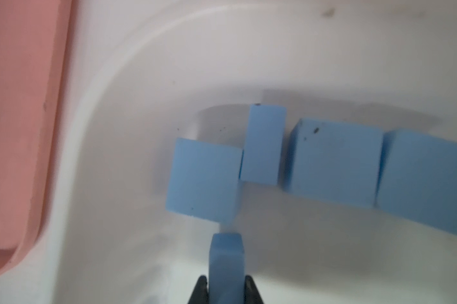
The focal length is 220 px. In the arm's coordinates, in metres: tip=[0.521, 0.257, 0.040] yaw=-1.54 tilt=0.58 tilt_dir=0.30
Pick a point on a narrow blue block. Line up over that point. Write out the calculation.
Narrow blue block: at (226, 259)
Going straight down, the gripper lands at: (226, 286)
Gap right in the image ≈ 0.001 m
Gap up in the image ≈ 0.014 m
Image right, in the arm's axes = (cos(yaw), sin(yaw)) = (cos(-1.54), sin(-1.54)) = (0.031, -1.000)
Image up, in the arm's axes = (-sin(yaw), cos(yaw)) = (1.000, 0.031)
Move = gap right × image right + gap up × image up = 0.001 × (0.031, -1.000) + 0.014 × (1.000, 0.031) = (0.014, -0.001) m
Goal = tip + move = (0.521, 0.257) + (0.014, -0.001) = (0.535, 0.256) m
Length of the move = √(0.014² + (-0.001)²) = 0.014 m
Lined up before the move (within 0.02 m)? 0.014 < 0.02, so yes
